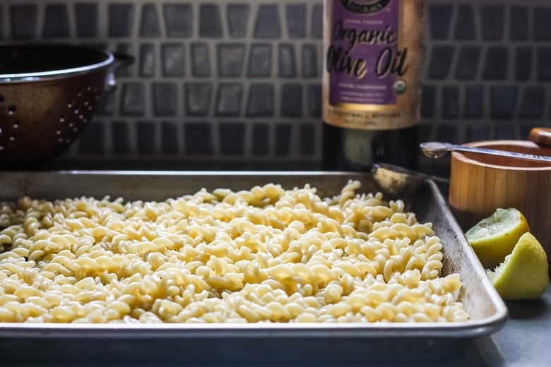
Q1. how wide the cut lemon half located at 522,271 is? Report lengths in m.
A1. 0.049 m.

Q2. which of the cut lemon half located at 522,271 and the colander handle located at 115,67 does the camera see from farther away
A2. The colander handle.

Q3. Q: distance between the metal spoon located at 400,178 and the colander handle located at 115,67? Report lengths in m.
A3. 0.310 m.

